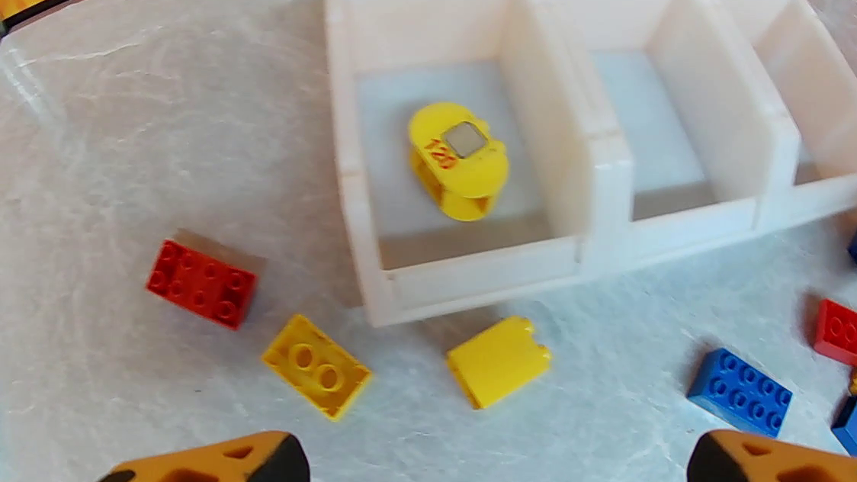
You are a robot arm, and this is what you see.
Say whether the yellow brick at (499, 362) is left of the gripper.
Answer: No
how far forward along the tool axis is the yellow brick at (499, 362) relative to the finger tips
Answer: 11.1 centimeters
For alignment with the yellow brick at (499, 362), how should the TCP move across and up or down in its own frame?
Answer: 1.7 centimeters right; 9.0 centimeters down
